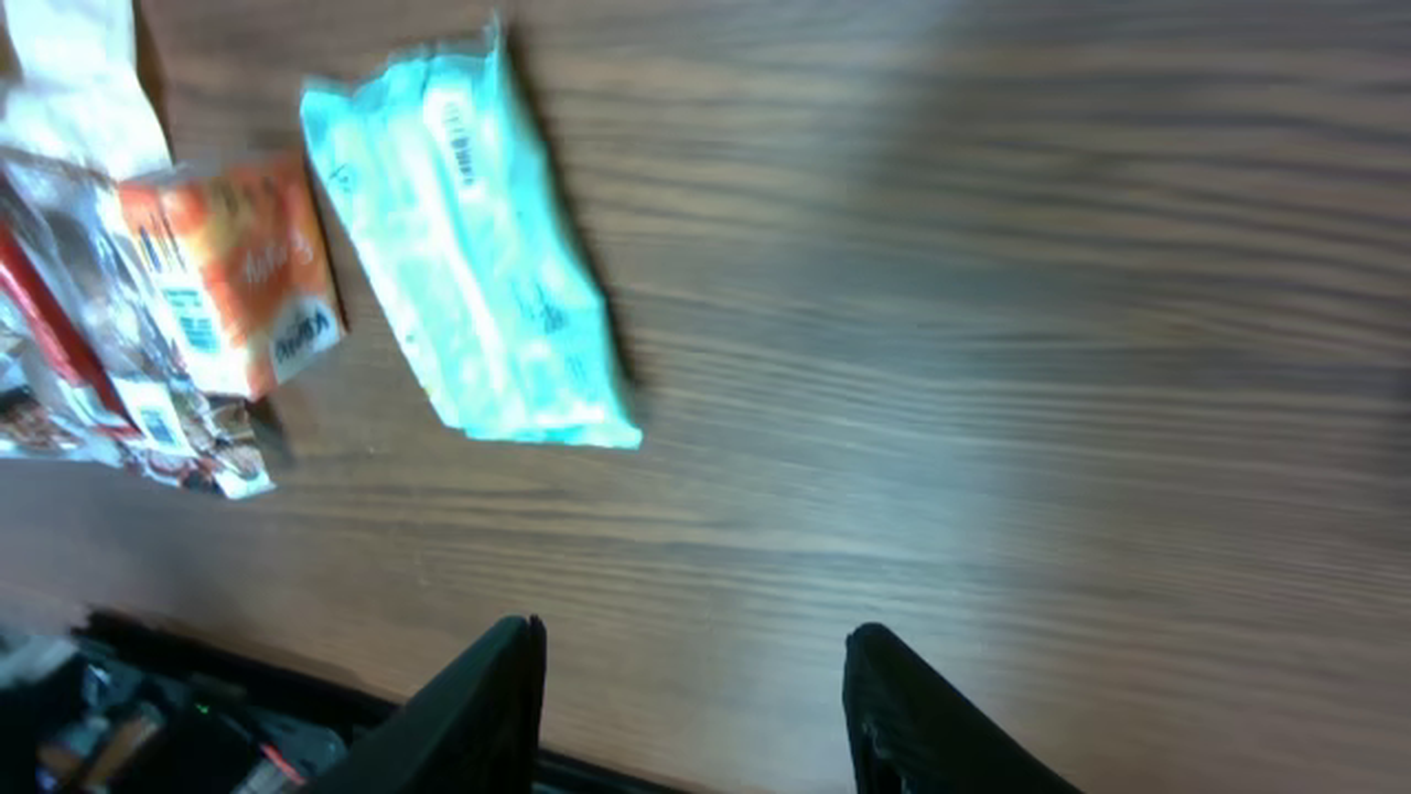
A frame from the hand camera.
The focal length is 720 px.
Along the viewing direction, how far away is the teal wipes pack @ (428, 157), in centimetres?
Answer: approximately 20.7 centimetres
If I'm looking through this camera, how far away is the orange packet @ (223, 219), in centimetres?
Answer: approximately 21.8 centimetres
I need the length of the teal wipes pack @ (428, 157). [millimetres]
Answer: approximately 126 millimetres
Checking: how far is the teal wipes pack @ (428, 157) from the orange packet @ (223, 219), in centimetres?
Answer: approximately 7.0 centimetres
